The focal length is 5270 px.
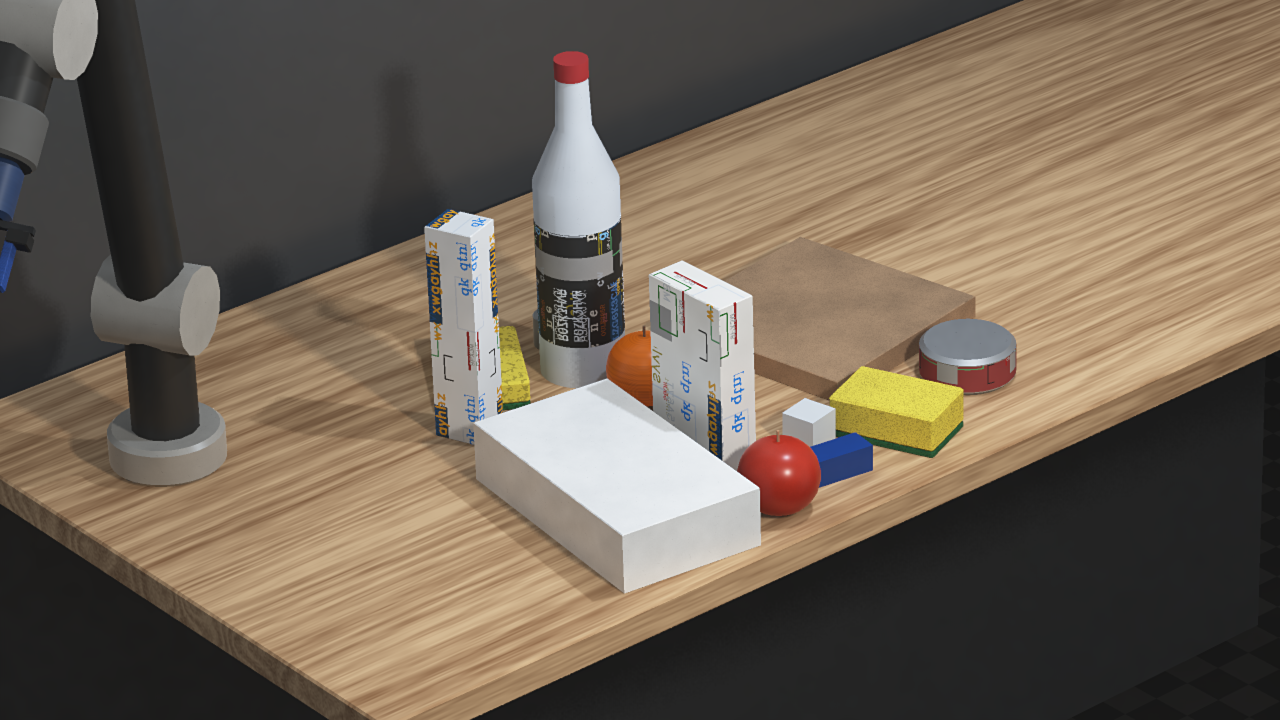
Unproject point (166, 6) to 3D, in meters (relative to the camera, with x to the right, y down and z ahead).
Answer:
(-0.418, -0.312, 4.658)

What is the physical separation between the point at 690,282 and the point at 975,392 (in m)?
0.313

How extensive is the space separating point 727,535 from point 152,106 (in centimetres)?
59.1

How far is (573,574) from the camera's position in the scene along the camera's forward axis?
14.254 feet

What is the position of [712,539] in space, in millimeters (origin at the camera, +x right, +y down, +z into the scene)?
(60, 148, 4344)

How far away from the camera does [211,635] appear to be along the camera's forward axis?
4.317m

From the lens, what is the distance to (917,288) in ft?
15.514

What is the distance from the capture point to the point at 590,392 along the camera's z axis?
14.775ft

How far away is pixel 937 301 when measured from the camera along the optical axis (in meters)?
4.705

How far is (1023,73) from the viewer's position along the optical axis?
16.971 ft

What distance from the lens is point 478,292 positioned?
4.477 metres

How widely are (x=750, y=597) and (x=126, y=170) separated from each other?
127.5 centimetres

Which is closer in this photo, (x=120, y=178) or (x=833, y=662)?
(x=120, y=178)

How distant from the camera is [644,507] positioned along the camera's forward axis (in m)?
4.326

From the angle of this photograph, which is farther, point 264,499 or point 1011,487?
point 1011,487

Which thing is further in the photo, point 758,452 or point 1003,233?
point 1003,233

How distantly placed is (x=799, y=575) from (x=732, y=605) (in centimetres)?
9.1
